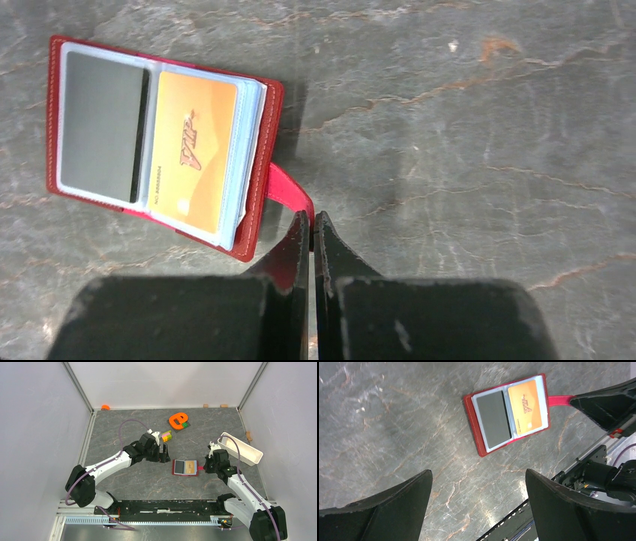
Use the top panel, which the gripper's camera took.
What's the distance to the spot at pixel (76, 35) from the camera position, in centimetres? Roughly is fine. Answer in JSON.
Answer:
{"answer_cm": 20}
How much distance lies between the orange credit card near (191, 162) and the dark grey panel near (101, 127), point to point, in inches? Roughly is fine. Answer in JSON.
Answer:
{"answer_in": 3}
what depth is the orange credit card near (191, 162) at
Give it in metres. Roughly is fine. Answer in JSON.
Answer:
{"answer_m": 0.18}
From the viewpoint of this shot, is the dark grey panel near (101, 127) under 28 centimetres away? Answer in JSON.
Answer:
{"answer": true}
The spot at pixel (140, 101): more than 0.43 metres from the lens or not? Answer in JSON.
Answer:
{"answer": false}
